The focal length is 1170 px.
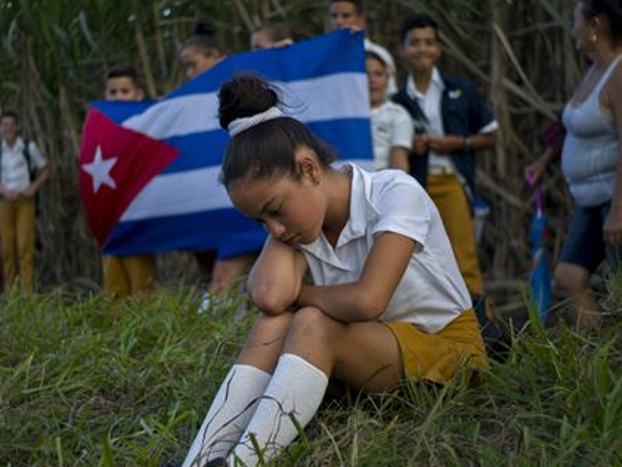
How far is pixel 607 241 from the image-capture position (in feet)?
12.4

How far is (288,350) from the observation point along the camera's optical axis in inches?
101

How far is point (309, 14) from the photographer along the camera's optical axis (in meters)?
6.27

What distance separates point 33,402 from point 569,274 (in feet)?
5.78

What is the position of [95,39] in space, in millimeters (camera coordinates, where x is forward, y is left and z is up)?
(7100, 1310, 1180)

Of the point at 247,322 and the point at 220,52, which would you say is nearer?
the point at 247,322

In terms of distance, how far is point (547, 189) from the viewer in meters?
5.43

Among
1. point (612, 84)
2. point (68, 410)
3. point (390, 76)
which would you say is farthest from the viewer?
point (390, 76)

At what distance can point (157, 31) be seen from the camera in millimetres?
6810

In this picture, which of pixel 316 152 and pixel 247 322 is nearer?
pixel 316 152

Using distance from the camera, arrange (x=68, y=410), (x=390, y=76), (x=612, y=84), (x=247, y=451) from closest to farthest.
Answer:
1. (x=247, y=451)
2. (x=68, y=410)
3. (x=612, y=84)
4. (x=390, y=76)

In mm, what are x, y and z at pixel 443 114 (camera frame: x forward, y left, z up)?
(4922, -558, 499)

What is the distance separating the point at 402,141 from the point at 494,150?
2.54 ft

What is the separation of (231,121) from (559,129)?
2182 millimetres

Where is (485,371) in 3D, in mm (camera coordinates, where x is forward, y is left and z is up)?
(2792, -413, -327)

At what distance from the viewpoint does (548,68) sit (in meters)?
5.51

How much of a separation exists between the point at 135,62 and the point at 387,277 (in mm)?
4762

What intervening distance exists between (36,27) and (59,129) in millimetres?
717

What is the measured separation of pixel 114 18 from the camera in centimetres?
697

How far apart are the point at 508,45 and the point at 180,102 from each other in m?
1.60

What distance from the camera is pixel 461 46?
5.79 m

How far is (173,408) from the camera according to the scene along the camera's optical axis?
3.00 meters

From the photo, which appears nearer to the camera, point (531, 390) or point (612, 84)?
point (531, 390)
